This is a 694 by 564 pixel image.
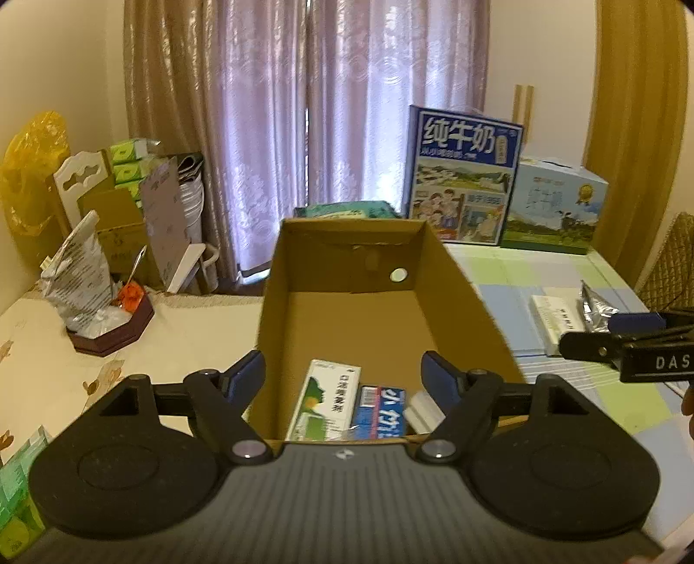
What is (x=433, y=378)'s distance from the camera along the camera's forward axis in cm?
11.9

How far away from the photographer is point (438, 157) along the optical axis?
568 mm

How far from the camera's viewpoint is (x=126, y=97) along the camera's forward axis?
4.016 ft

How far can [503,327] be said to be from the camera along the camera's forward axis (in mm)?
460

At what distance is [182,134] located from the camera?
4.615 feet

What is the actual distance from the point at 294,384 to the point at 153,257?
2.728 feet

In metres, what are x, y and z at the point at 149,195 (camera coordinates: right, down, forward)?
(-0.643, -0.269, 0.901)

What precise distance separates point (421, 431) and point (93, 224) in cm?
97.2

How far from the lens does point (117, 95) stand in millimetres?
1224

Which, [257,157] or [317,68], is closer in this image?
[317,68]

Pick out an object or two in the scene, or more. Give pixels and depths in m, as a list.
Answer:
- cardboard box [460,282]: 0.350 m

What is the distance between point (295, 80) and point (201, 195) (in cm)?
69.7

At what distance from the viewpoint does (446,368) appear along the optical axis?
110 mm

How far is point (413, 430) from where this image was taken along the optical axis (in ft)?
0.944

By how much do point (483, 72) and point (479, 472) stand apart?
164.1 cm

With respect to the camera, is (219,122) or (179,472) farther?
(219,122)

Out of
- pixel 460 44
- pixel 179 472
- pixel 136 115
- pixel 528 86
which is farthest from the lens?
pixel 136 115

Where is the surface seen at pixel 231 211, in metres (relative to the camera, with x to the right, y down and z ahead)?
(-0.596, -0.346, 1.599)
